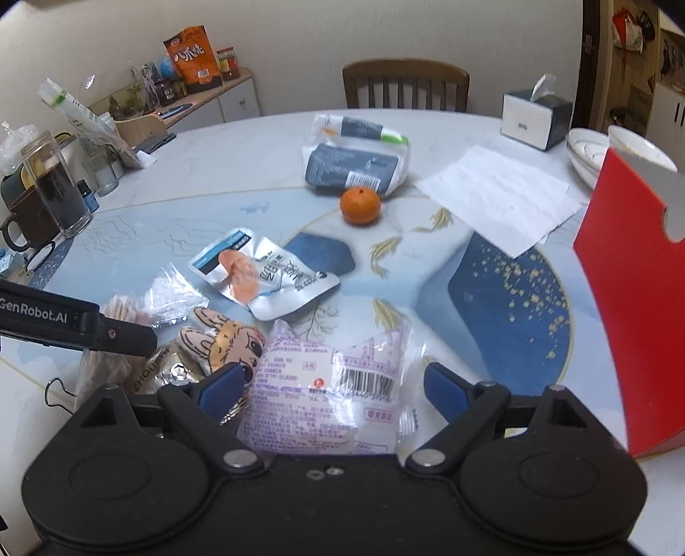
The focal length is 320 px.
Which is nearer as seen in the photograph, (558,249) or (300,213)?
(558,249)

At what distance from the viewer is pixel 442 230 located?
0.275 m

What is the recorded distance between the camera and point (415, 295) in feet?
0.752

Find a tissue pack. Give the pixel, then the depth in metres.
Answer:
(355,158), 0.313 metres

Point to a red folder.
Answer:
[634, 300]

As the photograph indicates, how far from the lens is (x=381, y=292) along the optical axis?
23.5cm

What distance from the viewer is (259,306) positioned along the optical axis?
0.702ft

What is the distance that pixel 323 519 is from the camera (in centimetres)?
4.2

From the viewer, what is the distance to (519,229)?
0.867ft

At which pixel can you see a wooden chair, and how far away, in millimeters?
(406, 68), 898 millimeters

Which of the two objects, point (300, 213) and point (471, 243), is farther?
point (300, 213)

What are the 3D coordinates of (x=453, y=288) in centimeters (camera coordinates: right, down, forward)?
(8.8, -0.4, 22.9)

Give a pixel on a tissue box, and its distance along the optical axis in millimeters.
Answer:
(535, 116), 356 millimeters

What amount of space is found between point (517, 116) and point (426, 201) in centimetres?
27.3

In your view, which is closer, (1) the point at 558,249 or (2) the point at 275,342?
(2) the point at 275,342

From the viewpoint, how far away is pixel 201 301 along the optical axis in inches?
9.08

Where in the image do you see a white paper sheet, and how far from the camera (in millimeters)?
(501, 197), 299 millimeters

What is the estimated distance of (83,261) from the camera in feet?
1.064

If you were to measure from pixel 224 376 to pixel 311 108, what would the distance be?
1258 millimetres

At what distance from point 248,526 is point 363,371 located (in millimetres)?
107

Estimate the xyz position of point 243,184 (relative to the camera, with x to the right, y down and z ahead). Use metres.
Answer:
(-0.117, -0.137, 0.377)

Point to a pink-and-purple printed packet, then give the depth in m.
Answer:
[326, 385], 0.140 m

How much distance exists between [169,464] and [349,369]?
4.00 inches
